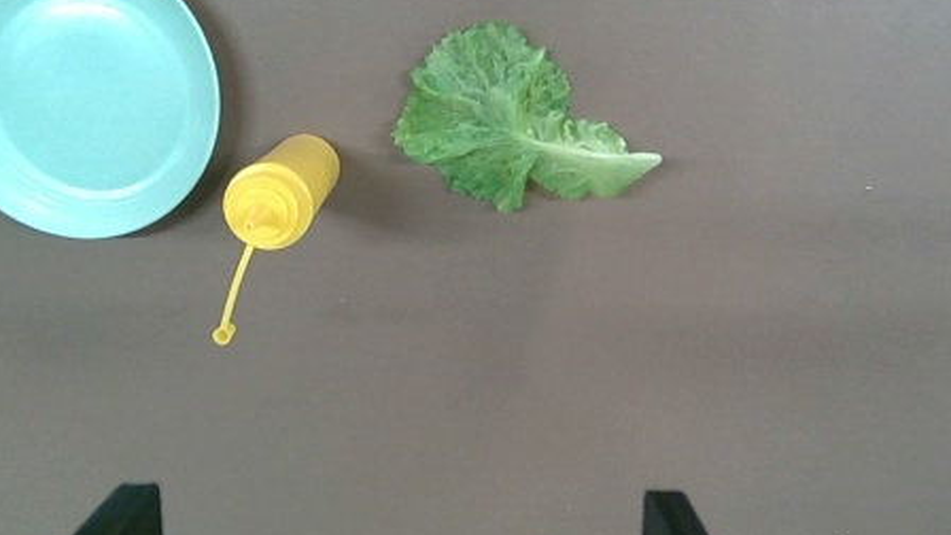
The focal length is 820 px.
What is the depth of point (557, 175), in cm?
55.6
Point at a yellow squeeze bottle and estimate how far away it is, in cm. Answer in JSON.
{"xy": [272, 200], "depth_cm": 42.8}
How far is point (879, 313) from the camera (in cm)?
59.5
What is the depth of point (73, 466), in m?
0.634
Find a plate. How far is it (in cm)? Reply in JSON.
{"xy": [68, 62], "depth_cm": 55.9}
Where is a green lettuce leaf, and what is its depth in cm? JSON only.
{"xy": [485, 119], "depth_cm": 54.9}
